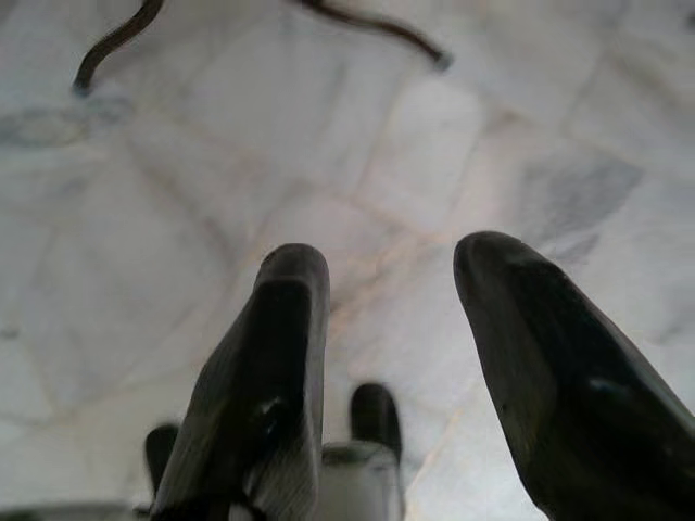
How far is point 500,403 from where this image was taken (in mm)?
77

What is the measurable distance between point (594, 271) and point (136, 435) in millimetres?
712

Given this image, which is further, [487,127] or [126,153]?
[126,153]

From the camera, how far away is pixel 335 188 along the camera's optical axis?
27.47 inches

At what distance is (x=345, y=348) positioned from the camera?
640mm

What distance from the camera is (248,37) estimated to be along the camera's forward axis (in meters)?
0.839

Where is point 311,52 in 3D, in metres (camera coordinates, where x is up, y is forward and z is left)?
(0.373, 0.804, 0.068)

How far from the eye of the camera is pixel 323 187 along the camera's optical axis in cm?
70.1

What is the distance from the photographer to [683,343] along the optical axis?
62.4 cm

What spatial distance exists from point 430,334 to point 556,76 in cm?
53.2

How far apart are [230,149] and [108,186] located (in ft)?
0.789

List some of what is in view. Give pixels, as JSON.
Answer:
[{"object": "table leg", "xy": [375, 24]}]

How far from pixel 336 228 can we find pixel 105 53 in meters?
0.505

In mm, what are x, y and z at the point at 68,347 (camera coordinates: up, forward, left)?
(-144, 667, 429)

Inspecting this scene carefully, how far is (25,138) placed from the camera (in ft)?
2.712

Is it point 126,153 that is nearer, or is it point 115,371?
point 115,371

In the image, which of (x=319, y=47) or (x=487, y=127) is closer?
(x=487, y=127)

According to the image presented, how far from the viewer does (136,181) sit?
2.568 feet
